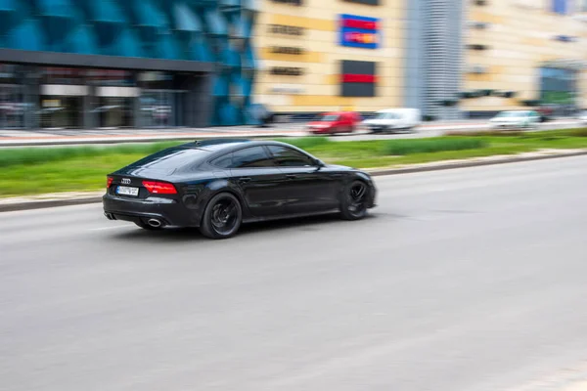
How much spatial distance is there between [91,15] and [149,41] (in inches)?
155

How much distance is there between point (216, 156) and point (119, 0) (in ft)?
118

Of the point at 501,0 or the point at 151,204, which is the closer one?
the point at 151,204

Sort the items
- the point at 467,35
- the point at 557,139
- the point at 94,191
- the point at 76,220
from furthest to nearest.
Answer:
the point at 467,35
the point at 557,139
the point at 94,191
the point at 76,220

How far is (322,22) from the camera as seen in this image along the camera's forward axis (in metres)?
58.2

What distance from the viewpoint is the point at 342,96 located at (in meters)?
60.5

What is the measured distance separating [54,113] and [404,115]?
19838mm

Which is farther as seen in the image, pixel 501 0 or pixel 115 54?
pixel 501 0

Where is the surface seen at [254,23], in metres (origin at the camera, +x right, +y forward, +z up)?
(-2.59, 52.75, 11.52)

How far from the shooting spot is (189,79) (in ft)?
158

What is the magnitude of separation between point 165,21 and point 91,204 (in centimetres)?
3388

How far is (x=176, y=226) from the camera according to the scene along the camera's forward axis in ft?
32.3

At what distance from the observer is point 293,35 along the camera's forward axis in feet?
184

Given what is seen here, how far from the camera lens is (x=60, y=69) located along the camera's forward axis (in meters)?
41.4

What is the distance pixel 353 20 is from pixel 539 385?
58284 mm

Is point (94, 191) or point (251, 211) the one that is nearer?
point (251, 211)

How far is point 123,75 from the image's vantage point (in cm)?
4447

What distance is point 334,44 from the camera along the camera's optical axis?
59406 millimetres

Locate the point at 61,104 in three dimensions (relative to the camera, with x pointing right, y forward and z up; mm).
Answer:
(-12439, 42094, 4897)

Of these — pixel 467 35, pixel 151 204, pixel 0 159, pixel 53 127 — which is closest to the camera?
pixel 151 204

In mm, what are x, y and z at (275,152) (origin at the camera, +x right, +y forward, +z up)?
(-256, 11117, 602)

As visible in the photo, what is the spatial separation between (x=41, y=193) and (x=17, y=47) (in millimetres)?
27462

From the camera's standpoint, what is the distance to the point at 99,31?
43.2m
